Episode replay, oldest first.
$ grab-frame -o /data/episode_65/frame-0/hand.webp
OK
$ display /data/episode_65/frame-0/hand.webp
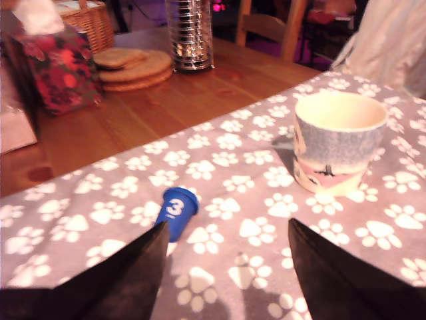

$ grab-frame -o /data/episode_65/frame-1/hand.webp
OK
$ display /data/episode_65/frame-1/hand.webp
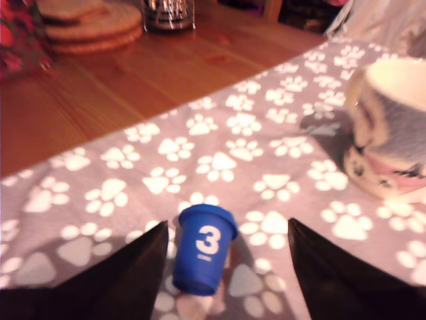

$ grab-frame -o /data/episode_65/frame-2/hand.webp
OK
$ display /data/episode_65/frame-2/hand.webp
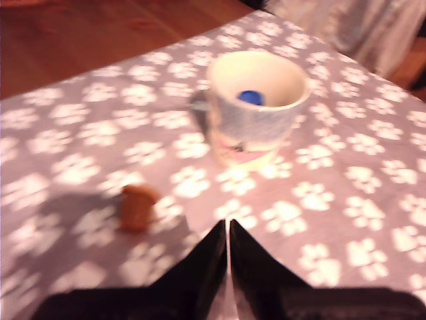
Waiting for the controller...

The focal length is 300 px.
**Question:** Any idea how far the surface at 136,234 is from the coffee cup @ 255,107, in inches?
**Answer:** ~5.1 inches

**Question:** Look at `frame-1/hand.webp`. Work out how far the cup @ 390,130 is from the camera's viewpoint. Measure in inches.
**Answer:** ~7.6 inches

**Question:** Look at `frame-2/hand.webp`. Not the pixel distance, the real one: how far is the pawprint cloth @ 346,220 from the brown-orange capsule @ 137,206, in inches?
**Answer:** ~6.7 inches

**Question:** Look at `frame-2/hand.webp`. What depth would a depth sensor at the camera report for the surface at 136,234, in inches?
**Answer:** ~8.9 inches

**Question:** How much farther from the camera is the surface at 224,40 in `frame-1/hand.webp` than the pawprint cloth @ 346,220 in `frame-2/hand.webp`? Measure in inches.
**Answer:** 9.2 inches

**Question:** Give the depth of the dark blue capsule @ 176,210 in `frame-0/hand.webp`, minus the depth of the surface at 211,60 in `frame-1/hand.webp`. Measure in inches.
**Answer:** -6.4 inches

